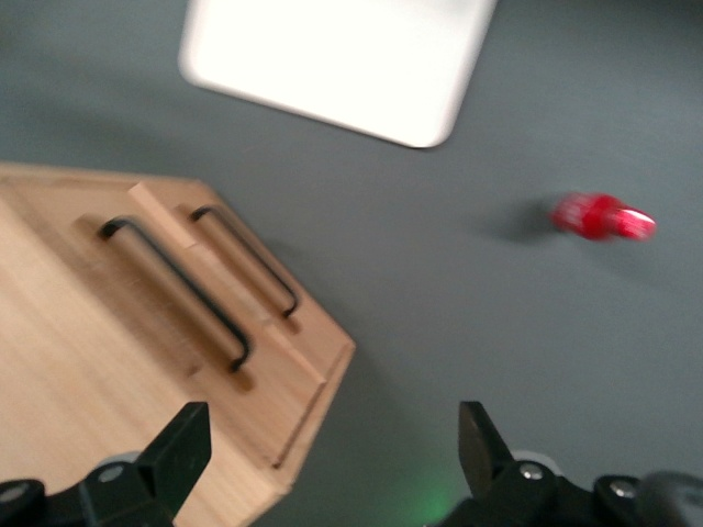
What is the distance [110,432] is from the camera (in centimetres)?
28.7

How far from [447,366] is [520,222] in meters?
0.228

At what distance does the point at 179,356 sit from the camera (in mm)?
308

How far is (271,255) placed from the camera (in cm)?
62.4

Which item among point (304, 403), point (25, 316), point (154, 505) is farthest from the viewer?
point (304, 403)

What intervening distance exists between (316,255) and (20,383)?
386 millimetres

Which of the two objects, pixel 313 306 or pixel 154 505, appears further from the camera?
pixel 313 306

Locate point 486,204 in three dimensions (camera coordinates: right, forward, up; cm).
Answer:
(17.5, 57.2, 8.0)

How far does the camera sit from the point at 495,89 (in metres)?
0.546

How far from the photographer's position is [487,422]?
4.81 inches

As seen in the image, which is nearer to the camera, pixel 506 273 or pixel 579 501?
pixel 579 501

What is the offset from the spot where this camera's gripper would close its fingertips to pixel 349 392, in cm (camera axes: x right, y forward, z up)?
(0.0, 49.2, -14.3)

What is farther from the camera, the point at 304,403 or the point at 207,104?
the point at 207,104

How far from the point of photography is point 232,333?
14.18 inches

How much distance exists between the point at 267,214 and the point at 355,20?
289 millimetres

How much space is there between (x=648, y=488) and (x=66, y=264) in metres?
0.332

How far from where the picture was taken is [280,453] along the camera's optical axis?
1.038ft

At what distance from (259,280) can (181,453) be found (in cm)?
40.5

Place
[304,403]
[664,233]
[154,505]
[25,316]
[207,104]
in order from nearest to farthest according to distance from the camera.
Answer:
[154,505]
[25,316]
[304,403]
[664,233]
[207,104]

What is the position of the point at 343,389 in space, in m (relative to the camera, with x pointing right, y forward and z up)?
(-0.020, 0.648, -0.192)

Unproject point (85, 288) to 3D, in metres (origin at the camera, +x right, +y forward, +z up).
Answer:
(-0.183, 0.283, -0.016)

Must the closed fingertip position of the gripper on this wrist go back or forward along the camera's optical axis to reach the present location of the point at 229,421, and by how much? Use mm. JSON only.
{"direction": "forward", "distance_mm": 144}

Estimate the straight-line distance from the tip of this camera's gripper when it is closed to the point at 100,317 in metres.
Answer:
0.206

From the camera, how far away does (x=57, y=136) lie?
25.51 inches

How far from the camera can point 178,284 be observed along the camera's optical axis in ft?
1.206

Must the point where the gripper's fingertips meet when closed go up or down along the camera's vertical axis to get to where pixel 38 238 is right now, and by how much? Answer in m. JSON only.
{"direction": "up", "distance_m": 0.071}

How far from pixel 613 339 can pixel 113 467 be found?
63.1cm
